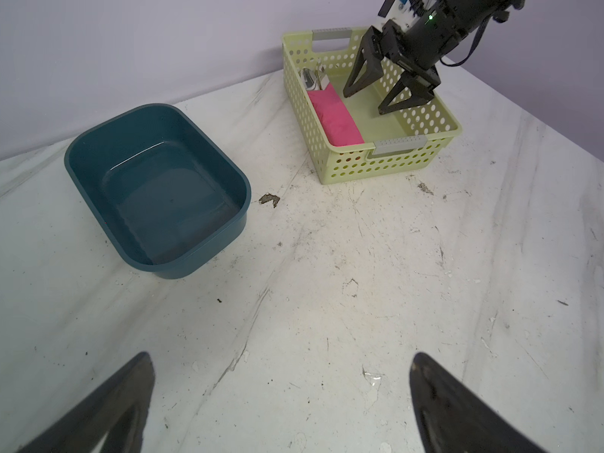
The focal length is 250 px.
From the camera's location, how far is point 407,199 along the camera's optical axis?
0.42m

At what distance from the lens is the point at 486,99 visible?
57.5 cm

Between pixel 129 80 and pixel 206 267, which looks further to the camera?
pixel 129 80

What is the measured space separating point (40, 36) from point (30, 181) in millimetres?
194

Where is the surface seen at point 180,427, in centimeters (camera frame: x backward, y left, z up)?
(-24.8, 12.2, -18.8)

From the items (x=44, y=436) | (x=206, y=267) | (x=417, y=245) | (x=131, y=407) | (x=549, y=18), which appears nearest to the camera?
(x=44, y=436)

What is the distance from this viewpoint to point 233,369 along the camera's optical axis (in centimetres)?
27.8

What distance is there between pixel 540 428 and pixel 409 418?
139 millimetres

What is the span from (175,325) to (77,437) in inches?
10.18

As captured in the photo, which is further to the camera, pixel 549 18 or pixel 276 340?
pixel 549 18

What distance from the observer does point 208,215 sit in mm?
360

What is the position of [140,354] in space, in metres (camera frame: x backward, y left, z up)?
(-0.086, 0.057, -0.042)

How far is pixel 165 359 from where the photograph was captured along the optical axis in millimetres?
274

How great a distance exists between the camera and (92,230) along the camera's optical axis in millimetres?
332

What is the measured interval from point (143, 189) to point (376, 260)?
13.95 inches

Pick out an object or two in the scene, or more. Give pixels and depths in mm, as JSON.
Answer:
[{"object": "napkin", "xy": [336, 119], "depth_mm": 453}, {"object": "pale green basket", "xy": [380, 164], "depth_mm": 396}]

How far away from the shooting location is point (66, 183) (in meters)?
0.36

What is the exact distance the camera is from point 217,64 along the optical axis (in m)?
0.50
